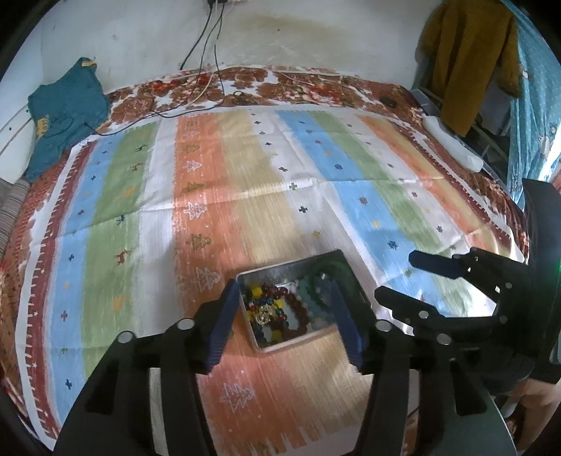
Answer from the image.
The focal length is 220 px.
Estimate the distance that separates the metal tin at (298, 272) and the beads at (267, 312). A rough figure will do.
Approximately 7cm

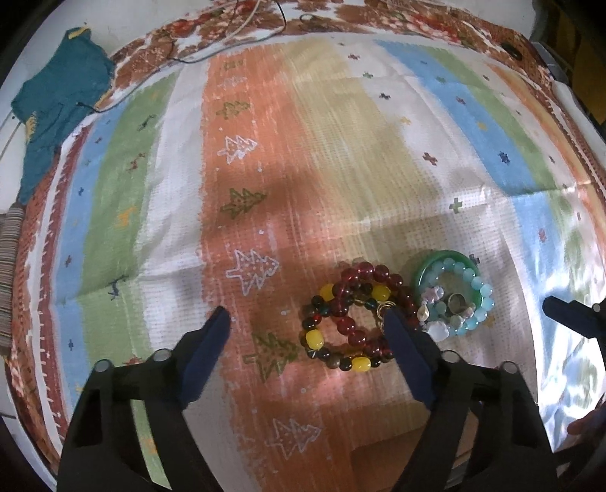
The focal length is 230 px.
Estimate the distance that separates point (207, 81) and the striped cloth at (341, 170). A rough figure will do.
Approximately 26cm

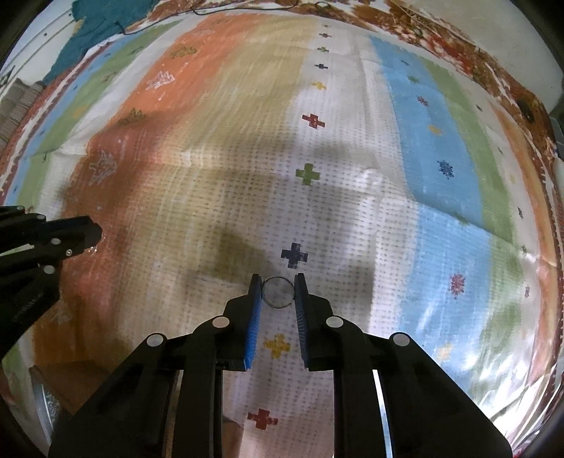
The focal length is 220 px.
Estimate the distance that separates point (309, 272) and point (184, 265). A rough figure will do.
Approximately 8cm

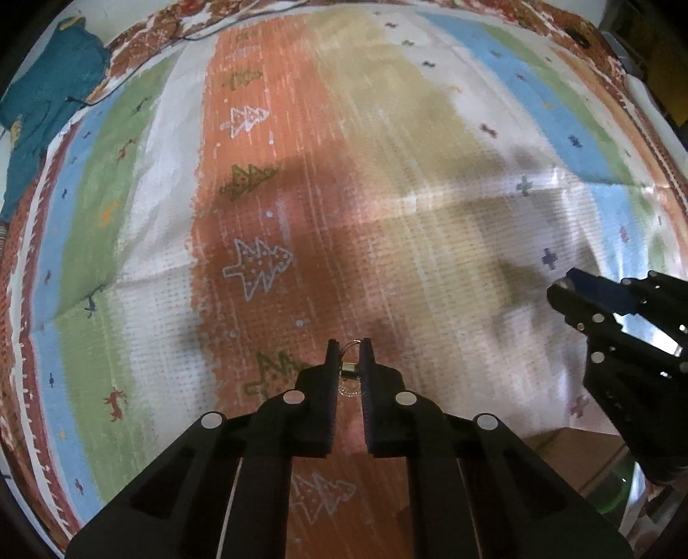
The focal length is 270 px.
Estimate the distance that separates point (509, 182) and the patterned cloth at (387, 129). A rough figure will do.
Approximately 10cm

